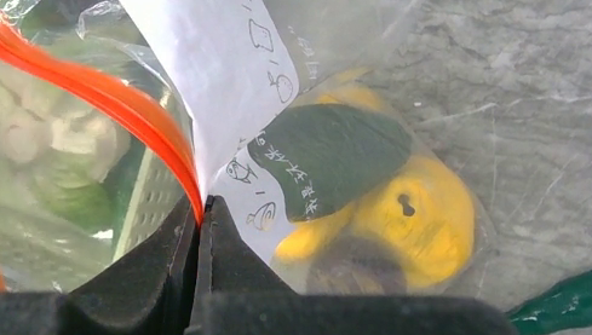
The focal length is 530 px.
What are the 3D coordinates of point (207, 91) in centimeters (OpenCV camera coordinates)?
(-2.3, -2.0, 13.2)

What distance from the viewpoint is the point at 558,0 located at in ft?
1.16

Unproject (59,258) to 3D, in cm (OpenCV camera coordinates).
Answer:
(-17.9, 6.9, 38.0)

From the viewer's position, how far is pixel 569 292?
329 mm

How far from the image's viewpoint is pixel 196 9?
140 mm

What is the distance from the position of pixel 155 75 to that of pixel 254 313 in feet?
0.34

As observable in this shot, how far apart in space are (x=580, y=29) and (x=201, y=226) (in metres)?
0.33

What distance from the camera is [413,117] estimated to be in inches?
14.33

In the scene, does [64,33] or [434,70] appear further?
[434,70]

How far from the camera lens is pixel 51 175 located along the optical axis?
0.33 m

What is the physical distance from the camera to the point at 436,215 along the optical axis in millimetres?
315

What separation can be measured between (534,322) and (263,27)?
263mm

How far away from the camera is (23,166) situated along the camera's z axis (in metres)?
0.32

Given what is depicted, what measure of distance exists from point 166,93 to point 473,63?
28.2 cm

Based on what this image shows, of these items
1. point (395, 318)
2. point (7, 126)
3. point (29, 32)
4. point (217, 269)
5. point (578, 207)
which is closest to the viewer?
point (395, 318)

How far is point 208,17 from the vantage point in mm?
142

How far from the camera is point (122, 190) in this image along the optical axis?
35.0cm

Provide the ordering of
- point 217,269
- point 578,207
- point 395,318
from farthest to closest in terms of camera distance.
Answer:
point 578,207 > point 217,269 > point 395,318

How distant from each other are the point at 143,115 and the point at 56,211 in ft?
0.90

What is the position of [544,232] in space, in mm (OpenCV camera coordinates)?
(151, 40, 349)

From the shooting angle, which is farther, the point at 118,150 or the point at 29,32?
the point at 118,150

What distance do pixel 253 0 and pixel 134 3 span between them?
44mm

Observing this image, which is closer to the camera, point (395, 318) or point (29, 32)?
point (395, 318)
